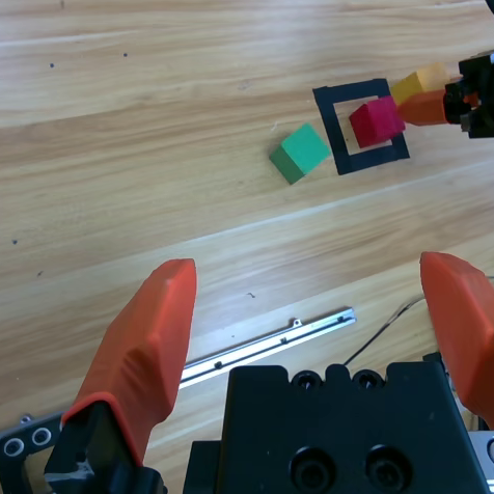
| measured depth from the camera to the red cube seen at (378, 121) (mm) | 435 |
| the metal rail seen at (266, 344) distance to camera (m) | 0.405 |
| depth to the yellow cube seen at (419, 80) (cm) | 37.8 |
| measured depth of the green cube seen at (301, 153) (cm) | 40.5 |
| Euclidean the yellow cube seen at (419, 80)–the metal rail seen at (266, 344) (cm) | 29.1 |
